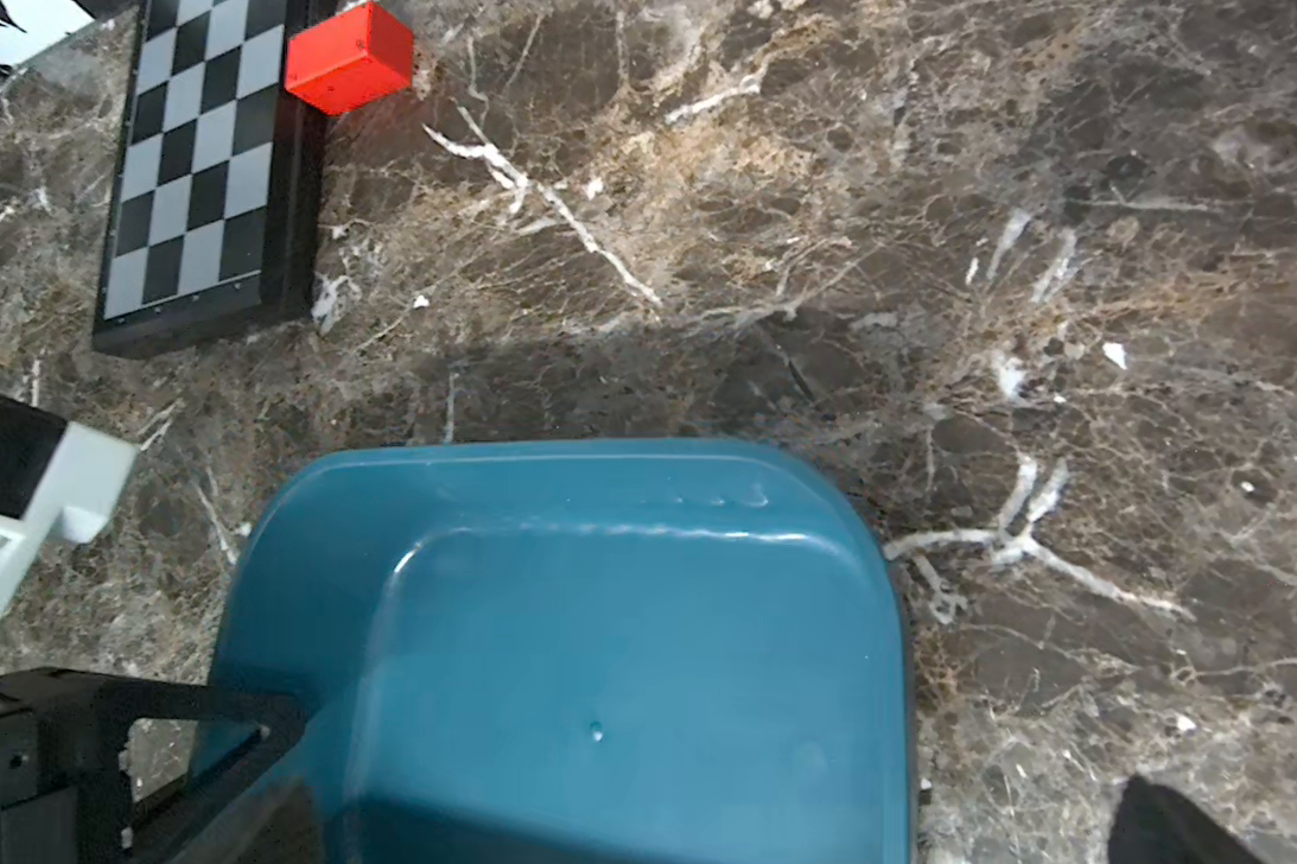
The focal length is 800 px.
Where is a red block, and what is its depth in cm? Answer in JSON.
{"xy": [345, 58], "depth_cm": 38.9}
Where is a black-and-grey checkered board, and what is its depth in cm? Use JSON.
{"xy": [201, 97], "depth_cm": 43.7}
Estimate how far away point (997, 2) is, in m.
0.280
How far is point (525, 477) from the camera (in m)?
0.278
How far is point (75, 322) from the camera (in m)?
0.505
